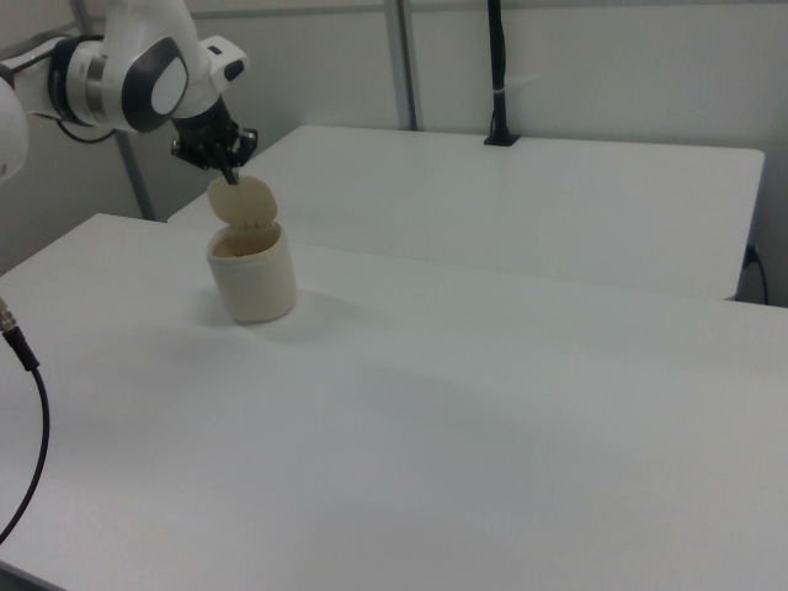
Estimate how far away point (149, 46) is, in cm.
84.1
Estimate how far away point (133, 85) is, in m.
0.823
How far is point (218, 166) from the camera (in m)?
1.108
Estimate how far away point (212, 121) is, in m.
1.002
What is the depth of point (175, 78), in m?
0.866
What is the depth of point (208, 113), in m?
0.989
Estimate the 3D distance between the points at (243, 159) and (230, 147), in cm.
2.9
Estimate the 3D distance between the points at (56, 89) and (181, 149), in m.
0.247
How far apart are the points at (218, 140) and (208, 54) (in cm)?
12.5
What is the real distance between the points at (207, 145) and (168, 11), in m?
0.241
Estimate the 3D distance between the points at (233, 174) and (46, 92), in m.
0.324
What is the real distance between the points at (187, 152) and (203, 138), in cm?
8.0
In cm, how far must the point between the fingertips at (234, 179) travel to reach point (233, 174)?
2.2
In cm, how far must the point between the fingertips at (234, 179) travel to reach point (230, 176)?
2.3
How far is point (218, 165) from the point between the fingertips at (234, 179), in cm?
5.1
